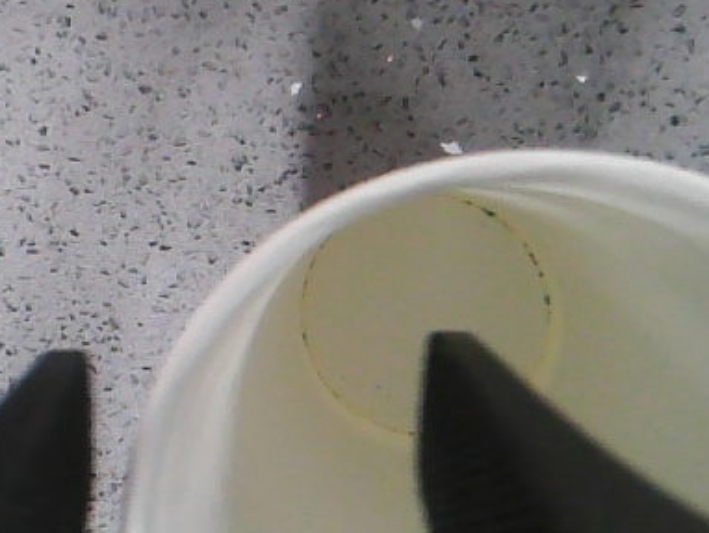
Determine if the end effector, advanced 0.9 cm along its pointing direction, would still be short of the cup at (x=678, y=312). Yes.
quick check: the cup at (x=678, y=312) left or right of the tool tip Right.
